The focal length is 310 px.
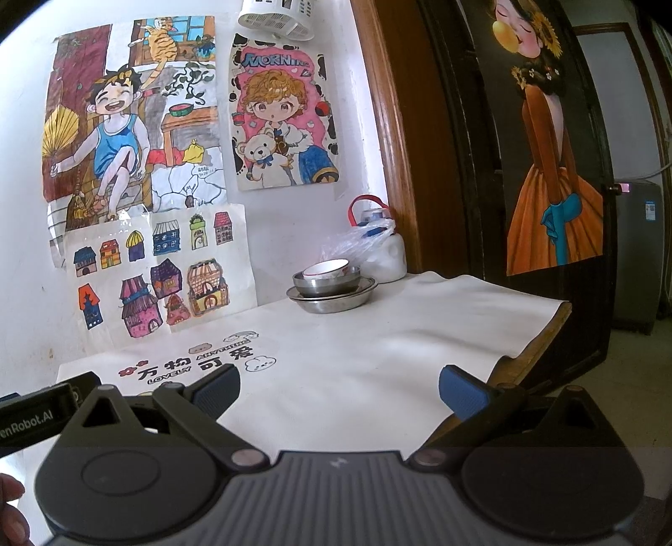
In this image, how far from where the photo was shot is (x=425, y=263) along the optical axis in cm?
72.1

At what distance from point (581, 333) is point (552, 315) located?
39.26 inches

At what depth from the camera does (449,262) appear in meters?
0.768

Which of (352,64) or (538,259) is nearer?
(352,64)

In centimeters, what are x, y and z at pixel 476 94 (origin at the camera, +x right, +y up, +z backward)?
(40.1, 58.0, -71.4)

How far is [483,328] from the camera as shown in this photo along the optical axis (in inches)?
14.77

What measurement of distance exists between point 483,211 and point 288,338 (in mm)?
664

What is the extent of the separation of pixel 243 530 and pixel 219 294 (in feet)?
1.957

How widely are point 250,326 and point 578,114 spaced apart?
1346 mm

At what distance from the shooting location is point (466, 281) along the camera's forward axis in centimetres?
56.9

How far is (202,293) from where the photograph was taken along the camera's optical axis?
56.6cm

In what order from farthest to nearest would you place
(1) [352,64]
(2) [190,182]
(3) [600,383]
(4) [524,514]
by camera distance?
(3) [600,383], (1) [352,64], (2) [190,182], (4) [524,514]

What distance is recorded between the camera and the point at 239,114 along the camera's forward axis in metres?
0.553

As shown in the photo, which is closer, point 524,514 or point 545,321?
point 524,514

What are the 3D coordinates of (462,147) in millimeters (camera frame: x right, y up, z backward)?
(336, 397, -744)

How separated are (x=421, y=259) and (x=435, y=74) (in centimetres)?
52.4

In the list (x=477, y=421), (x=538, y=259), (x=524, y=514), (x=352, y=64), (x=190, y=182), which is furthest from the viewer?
(x=538, y=259)

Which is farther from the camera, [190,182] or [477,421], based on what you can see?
[190,182]

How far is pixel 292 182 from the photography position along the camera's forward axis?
652 millimetres

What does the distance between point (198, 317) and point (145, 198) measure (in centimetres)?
25.6

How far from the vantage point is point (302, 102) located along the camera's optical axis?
0.630 m

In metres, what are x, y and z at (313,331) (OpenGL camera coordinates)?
(-0.039, -0.059, -0.460)

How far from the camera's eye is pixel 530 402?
7.6cm
